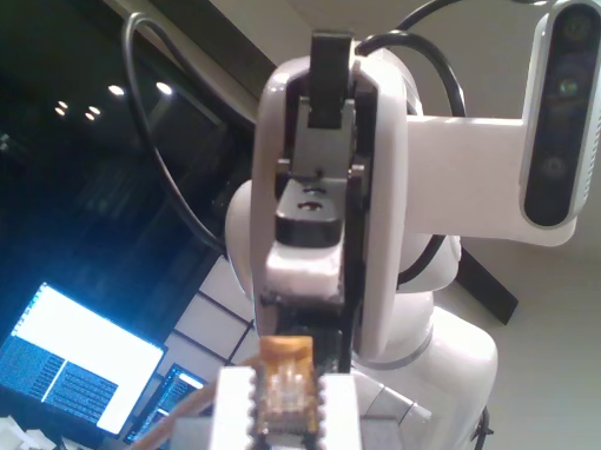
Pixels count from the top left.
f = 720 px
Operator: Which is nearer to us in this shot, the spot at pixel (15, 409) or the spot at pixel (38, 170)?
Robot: spot at pixel (15, 409)
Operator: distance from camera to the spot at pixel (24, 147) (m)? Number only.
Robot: 3.17
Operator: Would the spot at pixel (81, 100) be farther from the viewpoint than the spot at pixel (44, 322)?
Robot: yes
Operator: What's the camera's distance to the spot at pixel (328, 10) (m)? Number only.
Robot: 3.05
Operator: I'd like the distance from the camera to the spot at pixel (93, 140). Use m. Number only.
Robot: 3.29
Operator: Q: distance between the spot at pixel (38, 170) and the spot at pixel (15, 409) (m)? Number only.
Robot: 1.13
